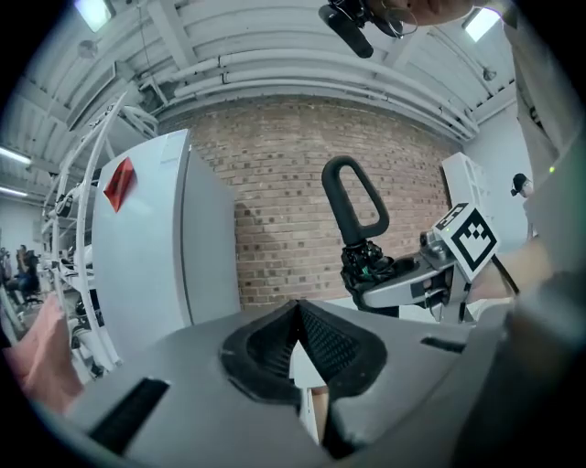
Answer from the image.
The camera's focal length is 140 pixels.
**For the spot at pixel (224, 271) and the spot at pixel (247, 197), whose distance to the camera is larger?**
The spot at pixel (247, 197).

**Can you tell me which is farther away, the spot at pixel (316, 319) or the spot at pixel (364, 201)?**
The spot at pixel (364, 201).

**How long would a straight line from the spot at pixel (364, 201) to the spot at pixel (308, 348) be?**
110.2 cm.

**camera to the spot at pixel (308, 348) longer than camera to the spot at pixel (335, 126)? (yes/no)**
No.

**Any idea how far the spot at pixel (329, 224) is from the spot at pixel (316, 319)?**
91.5 cm.

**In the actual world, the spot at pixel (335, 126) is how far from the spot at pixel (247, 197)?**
97.8 cm.

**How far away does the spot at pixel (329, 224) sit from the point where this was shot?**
96.1 cm.

